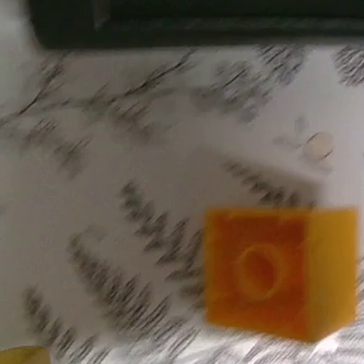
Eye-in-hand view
Prompt: width of the yellow-orange lego near column 279, row 272? No need to be exact. Spell it out.
Response: four centimetres

